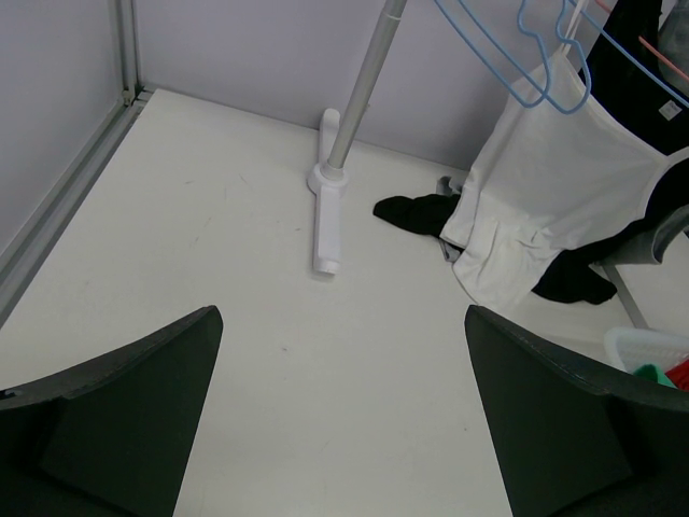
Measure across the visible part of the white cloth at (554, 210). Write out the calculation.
Physical size: about 22.6 cm
Edges: (473, 164), (601, 238)
Size in the image = sqrt((601 - 473)^2 + (238 - 164)^2) = 148 px
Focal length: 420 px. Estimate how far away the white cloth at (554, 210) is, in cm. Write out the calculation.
Distance = focal length * physical size / size in the image = 420 * 22.6 / 148 = 64.1 cm
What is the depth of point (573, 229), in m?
0.638
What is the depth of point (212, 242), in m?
0.521
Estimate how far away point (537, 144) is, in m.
0.628
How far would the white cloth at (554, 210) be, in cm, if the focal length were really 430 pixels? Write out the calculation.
Distance = focal length * physical size / size in the image = 430 * 22.6 / 148 = 65.7 cm
